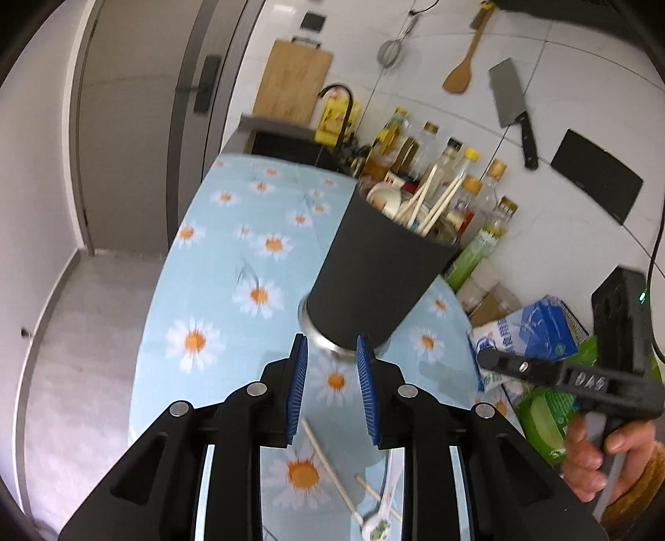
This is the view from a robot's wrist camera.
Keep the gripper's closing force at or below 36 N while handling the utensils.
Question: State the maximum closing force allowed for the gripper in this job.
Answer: The maximum closing force allowed is 36 N.

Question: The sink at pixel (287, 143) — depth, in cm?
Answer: Roughly 96.6 centimetres

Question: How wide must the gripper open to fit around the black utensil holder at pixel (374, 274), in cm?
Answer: Roughly 9.6 centimetres

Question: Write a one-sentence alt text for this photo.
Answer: A gripper's open jaws point at a kitchen counter with a flowered cloth, a dark utensil container and bottles, while a hand holds another black device at the right.

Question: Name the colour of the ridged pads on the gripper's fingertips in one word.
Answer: Blue

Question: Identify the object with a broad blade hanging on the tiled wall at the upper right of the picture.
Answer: It is a cleaver with a black handle.

